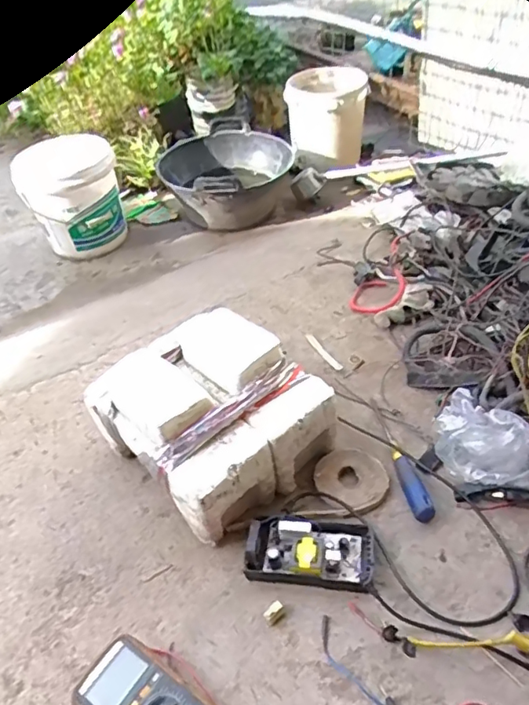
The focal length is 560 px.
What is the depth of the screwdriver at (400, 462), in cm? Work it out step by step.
Edges: (373, 400), (428, 522)
Real size across the view: about 21.4 cm
Size in pixels = sqrt((428 - 373)^2 + (522 - 400)^2) = 134 px
Depth = focal length * real size / size in pixels = 560 * 21.4 / 134 = 89.4 cm
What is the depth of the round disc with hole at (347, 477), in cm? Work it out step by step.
Edges: (319, 459), (386, 495)
Real size across the view: about 11.9 cm
Size in pixels = sqrt((386 - 319)^2 + (495 - 459)^2) = 76 px
Depth = focal length * real size / size in pixels = 560 * 11.9 / 76 = 87.7 cm
